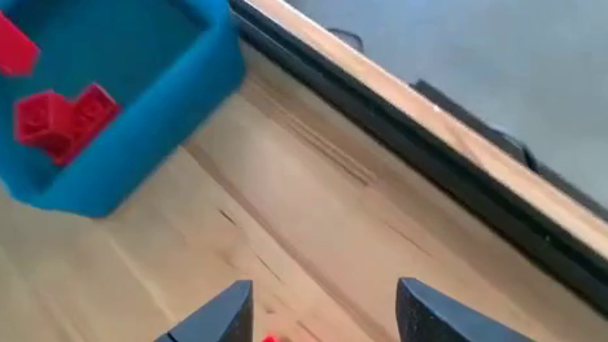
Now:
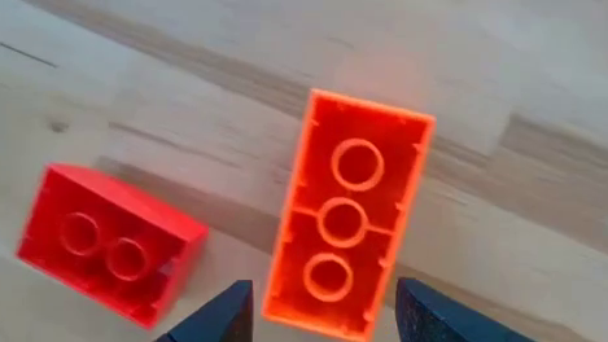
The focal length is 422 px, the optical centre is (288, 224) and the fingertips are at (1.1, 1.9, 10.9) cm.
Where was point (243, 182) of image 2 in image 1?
out of view
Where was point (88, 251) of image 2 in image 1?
out of view
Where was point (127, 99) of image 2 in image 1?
[309, 312]
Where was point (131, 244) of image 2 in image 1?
out of view
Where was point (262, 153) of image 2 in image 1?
out of view
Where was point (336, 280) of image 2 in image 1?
out of view
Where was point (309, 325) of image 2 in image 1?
out of view
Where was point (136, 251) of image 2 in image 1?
out of view
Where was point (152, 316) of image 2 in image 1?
out of view
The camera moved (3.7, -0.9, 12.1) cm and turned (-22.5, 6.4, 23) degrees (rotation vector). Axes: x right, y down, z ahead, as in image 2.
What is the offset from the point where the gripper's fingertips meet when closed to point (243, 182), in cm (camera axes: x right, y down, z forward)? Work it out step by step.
Same point in image 1: out of view, so can't triangulate
Estimated depth ~ 13.4 cm
Right of the camera = (x - centre x) * depth / focal length = (243 - 288) * 13.4 / 422 = -1.4 cm
Down from the camera = (y - centre y) * depth / focal length = (182 - 224) * 13.4 / 422 = -1.3 cm
Offset = (right, down, depth) - fingertips = (-1.4, -1.3, 13.4) - (1.1, 1.9, 10.9) = (-2.5, -3.2, 2.5) cm
Between the fingers? no
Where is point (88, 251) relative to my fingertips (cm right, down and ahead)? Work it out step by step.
Same point in image 1: out of view, so can't triangulate
Estimated depth ~ 12.2 cm
Right of the camera = (x - centre x) * depth / focal length = (88 - 288) * 12.2 / 422 = -5.8 cm
Down from the camera = (y - centre y) * depth / focal length = (251 - 224) * 12.2 / 422 = 0.8 cm
Offset = (right, down, depth) - fingertips = (-5.8, 0.8, 12.2) - (1.1, 1.9, 10.9) = (-6.9, -1.1, 1.3) cm
Between the fingers? no
